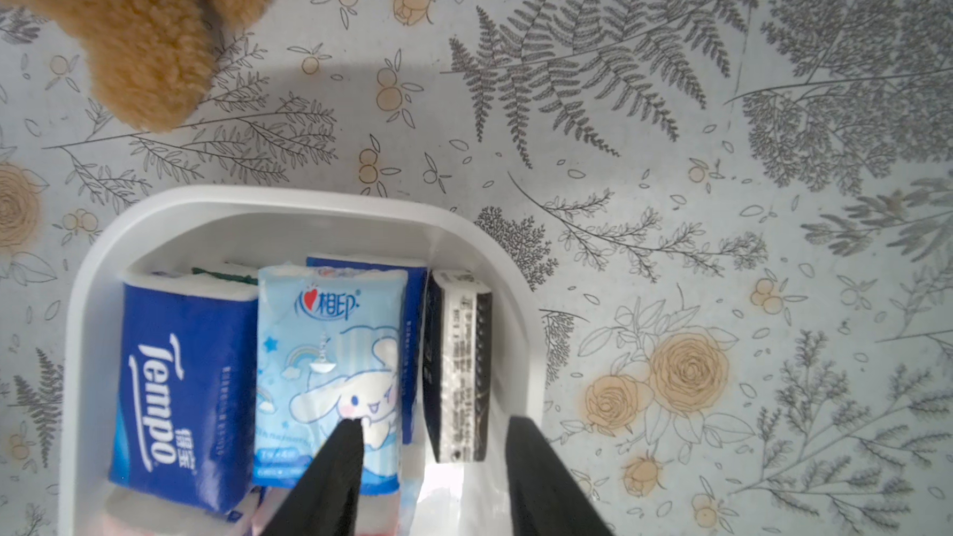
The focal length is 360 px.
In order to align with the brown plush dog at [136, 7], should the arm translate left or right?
left
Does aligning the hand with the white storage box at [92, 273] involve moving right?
Nope
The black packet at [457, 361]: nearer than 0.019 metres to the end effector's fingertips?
Nope
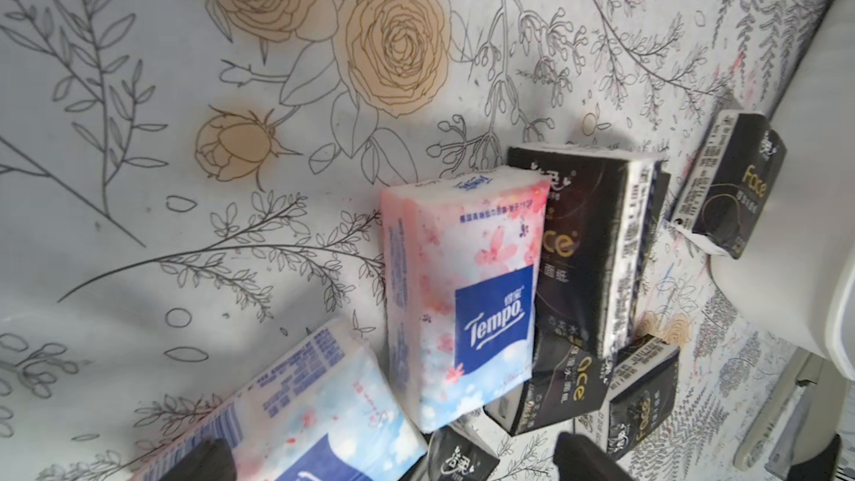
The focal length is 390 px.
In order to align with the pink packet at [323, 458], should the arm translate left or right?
left
